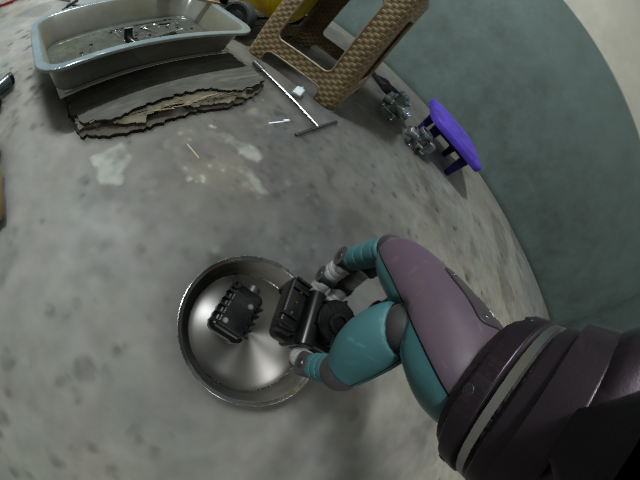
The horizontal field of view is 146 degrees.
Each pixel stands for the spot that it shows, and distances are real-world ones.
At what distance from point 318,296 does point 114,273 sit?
0.692ft

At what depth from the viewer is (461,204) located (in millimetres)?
788

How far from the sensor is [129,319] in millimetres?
190

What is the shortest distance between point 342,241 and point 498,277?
2.452 feet

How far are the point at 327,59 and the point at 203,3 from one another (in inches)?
18.30

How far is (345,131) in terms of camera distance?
1.757 ft

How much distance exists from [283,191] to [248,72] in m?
0.28

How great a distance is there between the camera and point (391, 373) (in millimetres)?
337

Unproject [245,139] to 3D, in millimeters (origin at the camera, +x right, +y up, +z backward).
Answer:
(-118, 159, -364)

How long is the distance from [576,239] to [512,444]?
1.87 metres

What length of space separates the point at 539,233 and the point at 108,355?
188.3 centimetres

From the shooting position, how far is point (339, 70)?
1.504 feet

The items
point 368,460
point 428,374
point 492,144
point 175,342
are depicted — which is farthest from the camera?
point 492,144

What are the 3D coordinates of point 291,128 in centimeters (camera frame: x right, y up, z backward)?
(-5.3, 20.8, -43.6)

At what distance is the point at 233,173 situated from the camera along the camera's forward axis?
32.8 centimetres

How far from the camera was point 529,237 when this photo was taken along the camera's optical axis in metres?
1.22

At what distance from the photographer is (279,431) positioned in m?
0.22

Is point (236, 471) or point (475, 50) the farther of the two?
point (475, 50)

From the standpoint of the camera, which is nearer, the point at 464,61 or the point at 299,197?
the point at 299,197

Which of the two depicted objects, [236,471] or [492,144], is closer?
[236,471]

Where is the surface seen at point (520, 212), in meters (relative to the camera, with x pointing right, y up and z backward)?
(1.219, 0.167, -1.184)

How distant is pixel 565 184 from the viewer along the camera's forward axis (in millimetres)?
919

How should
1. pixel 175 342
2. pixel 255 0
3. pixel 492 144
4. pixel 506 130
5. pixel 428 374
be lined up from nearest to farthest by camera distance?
pixel 428 374, pixel 175 342, pixel 255 0, pixel 506 130, pixel 492 144
